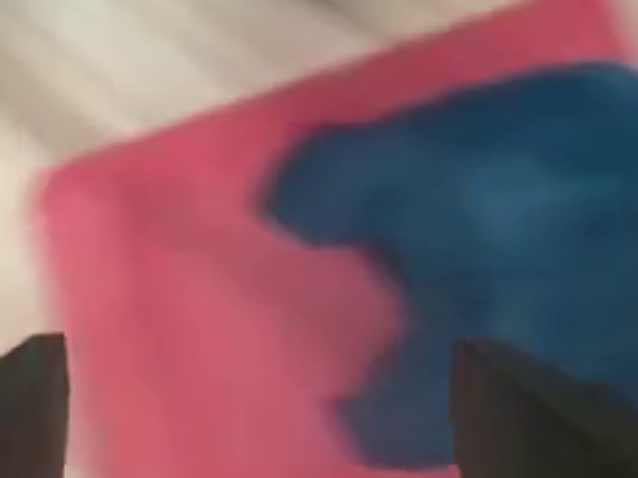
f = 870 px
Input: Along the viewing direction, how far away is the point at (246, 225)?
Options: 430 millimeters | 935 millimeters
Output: 430 millimeters
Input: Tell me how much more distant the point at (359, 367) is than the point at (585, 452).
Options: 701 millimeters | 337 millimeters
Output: 337 millimeters
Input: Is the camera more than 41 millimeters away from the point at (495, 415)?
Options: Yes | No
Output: Yes
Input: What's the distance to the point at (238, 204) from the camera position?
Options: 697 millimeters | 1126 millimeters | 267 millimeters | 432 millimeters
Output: 432 millimeters
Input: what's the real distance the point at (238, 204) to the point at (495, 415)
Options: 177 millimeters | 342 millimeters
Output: 342 millimeters
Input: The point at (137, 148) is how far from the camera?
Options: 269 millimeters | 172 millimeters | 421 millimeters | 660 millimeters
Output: 421 millimeters
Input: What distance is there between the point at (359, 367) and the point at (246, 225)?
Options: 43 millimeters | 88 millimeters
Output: 88 millimeters
